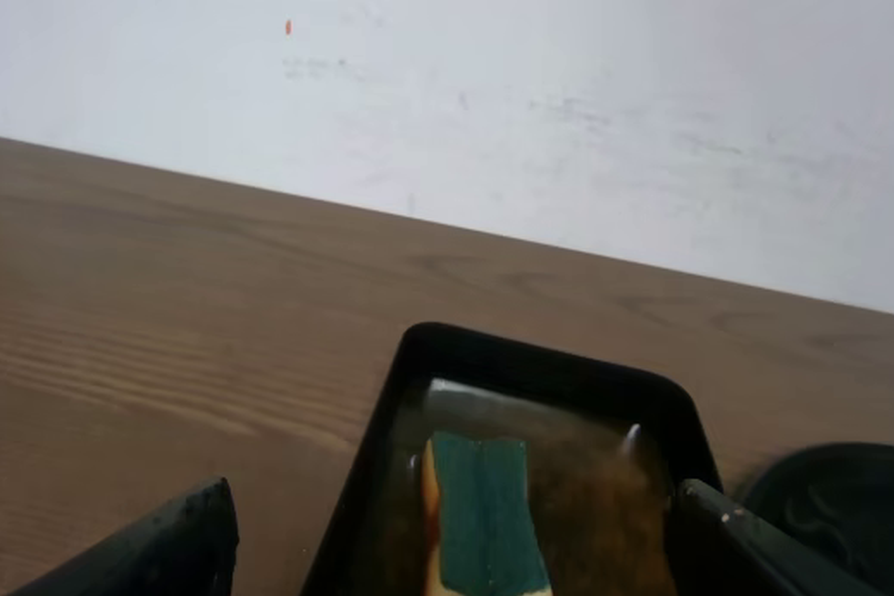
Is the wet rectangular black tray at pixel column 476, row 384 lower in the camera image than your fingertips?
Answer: no
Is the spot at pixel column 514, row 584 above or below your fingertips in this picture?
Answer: below
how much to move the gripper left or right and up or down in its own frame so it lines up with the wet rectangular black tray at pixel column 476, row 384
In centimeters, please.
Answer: right: 1.6cm and down: 13.8cm
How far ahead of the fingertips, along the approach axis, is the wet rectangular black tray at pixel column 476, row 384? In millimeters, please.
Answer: 245mm
